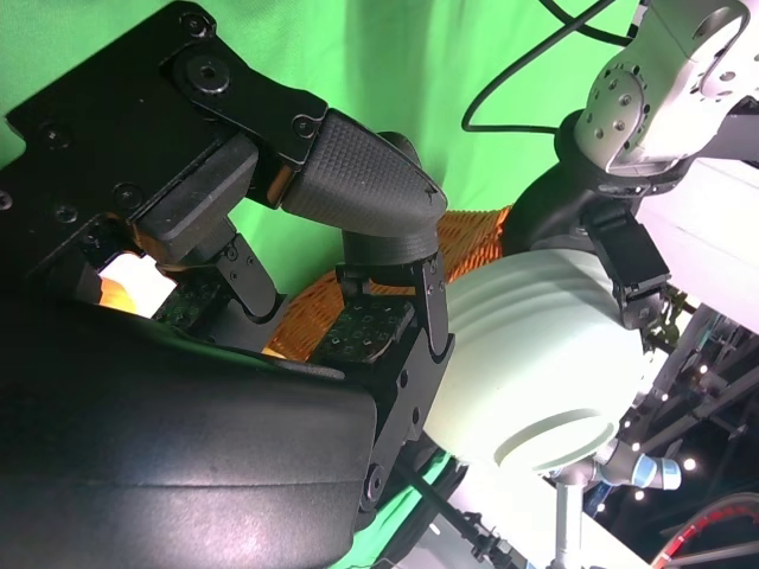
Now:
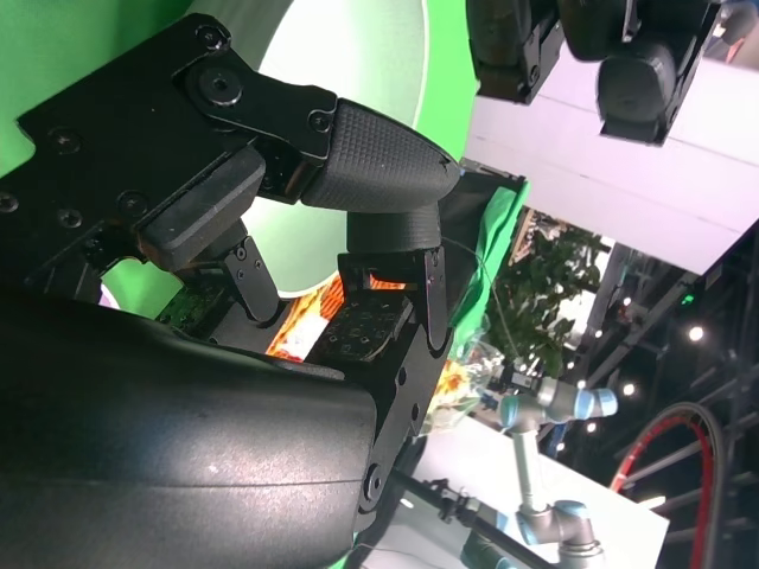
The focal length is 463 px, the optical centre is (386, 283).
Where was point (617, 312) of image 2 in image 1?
[690, 378]
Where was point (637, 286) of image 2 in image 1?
[718, 355]
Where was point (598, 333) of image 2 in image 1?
[664, 396]
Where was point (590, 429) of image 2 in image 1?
[637, 497]
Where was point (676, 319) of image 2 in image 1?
[757, 400]
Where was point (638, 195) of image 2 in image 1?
[740, 259]
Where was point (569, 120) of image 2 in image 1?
hidden
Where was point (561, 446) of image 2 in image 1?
[601, 507]
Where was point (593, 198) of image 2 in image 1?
[686, 254]
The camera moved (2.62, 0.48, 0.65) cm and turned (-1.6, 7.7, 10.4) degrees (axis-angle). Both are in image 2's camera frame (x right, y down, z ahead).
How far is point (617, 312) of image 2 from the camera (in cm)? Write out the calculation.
Same point in image 1: (690, 378)
Lens distortion: small
Without the rotation = (690, 378) rotated by (1.6, -7.7, -10.4) degrees = (617, 312)
Parallax in x = 617 - 617 = 0 px, too small to triangulate
Depth ≈ 521.3 cm
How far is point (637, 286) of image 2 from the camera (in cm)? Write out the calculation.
Same point in image 1: (718, 355)
Lens distortion: small
Without the rotation = (718, 355) rotated by (1.6, -7.7, -10.4) degrees = (637, 286)
Parallax in x = 637 - 637 = 0 px, too small to triangulate
Depth ≈ 509.1 cm
